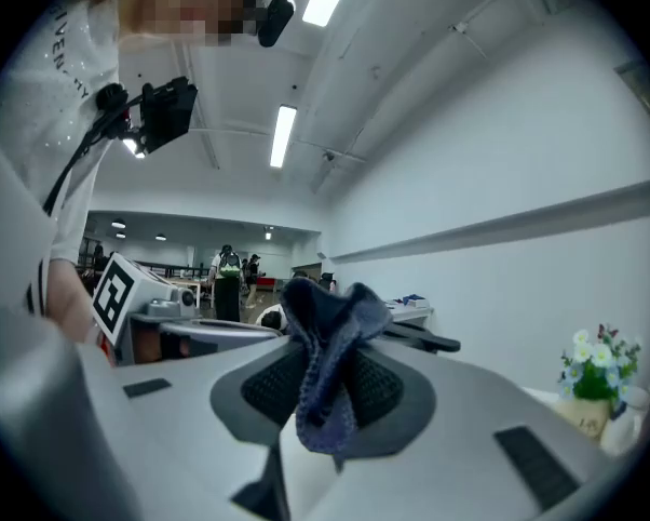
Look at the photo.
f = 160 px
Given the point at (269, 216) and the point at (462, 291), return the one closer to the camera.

point at (462, 291)

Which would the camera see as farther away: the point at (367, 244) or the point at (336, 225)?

point at (336, 225)

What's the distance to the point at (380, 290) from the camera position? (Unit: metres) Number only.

2.30

